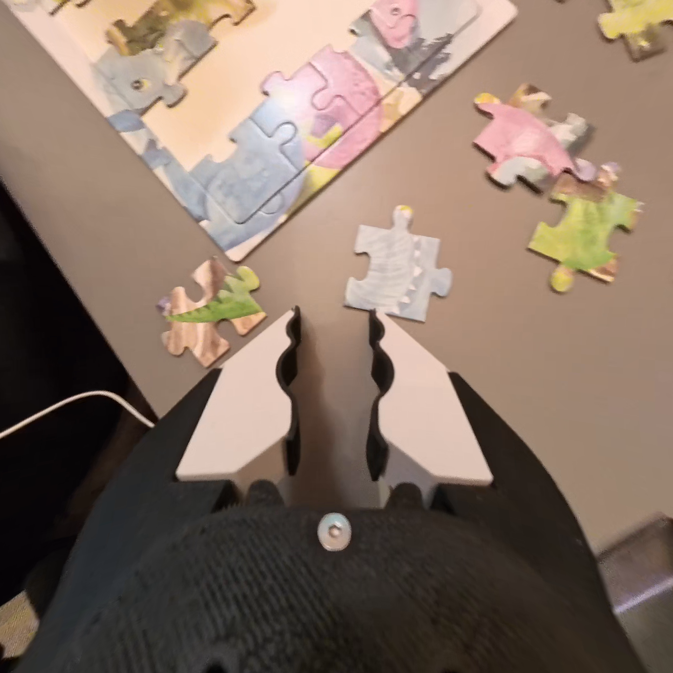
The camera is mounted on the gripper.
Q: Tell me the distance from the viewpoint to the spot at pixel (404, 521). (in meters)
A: Approx. 0.051 meters.
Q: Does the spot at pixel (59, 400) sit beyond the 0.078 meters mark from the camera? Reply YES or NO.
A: YES.
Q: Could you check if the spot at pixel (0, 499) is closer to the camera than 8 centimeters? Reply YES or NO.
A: NO.
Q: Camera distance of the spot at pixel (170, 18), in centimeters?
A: Approx. 16.9 centimeters.
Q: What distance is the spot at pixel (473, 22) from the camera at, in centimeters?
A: Approx. 16.2 centimeters.
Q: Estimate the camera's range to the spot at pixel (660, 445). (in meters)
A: Approx. 0.144 meters.
